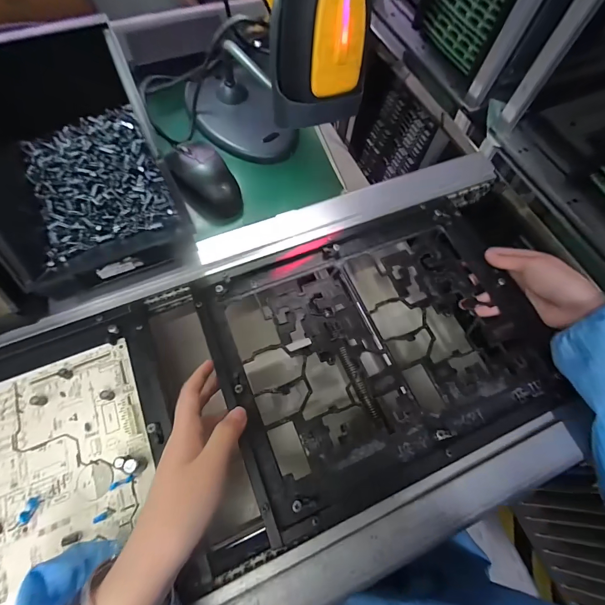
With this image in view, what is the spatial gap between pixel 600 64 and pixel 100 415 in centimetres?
93.3

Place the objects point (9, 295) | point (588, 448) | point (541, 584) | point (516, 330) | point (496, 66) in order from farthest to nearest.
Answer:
point (541, 584) > point (496, 66) > point (516, 330) > point (588, 448) > point (9, 295)

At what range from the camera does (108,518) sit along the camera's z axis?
27.5cm

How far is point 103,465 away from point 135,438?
0.033 metres

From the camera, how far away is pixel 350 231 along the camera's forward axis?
0.390m

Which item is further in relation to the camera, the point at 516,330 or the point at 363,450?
the point at 516,330

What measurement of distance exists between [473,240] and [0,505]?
1.760 feet

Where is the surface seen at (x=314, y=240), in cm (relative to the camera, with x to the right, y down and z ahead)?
(1.4, -7.3, 38.8)

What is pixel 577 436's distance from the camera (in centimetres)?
30.6

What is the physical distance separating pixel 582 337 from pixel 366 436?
0.693 feet

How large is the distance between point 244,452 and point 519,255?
35.5 cm

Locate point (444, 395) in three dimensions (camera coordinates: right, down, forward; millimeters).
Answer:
(142, 92, 324)

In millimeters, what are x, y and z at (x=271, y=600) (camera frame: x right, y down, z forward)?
(-24, 230, 251)

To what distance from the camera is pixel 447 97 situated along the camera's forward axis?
540mm

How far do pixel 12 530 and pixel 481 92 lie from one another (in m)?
0.741

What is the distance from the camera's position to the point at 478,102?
0.496 meters

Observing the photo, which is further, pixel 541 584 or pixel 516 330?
pixel 541 584

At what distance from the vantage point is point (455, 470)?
290 mm

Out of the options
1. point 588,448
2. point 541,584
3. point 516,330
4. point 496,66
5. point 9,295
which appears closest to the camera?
point 9,295

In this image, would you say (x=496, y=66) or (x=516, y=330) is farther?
(x=496, y=66)

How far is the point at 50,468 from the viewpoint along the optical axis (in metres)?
0.289

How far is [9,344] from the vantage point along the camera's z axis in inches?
12.74

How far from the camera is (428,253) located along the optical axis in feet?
1.296
